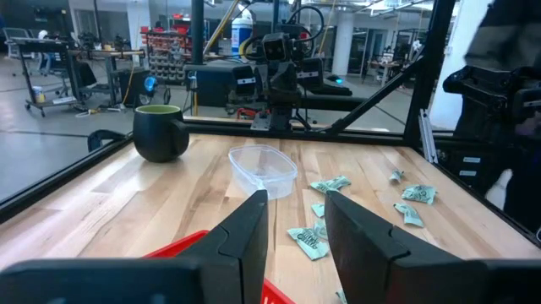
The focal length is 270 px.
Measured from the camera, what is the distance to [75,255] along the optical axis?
0.31 metres

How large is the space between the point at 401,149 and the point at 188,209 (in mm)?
506

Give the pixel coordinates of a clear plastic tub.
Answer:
[264, 170]

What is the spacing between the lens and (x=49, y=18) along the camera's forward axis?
3.20 m

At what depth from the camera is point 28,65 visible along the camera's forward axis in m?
3.33

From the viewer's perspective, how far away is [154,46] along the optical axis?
3.36 metres

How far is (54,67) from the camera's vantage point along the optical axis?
10.855ft

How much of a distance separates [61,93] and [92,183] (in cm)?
395.2

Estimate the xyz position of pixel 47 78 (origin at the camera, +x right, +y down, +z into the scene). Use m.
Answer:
(-2.907, -0.990, 3.498)

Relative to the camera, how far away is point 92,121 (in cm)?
293.8

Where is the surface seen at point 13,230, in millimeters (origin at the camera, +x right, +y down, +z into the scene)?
(-320, 93, 335)

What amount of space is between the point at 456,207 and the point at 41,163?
8.585ft

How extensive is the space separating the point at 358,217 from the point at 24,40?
14.349 feet

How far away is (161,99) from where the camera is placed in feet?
11.49

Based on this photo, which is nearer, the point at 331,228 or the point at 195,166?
the point at 331,228

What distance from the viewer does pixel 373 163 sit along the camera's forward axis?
57.9 centimetres

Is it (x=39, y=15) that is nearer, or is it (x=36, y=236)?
(x=36, y=236)

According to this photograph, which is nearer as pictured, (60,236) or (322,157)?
(60,236)

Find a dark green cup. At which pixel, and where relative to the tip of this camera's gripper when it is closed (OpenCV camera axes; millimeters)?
[161, 130], offset (-218, -65, 404)
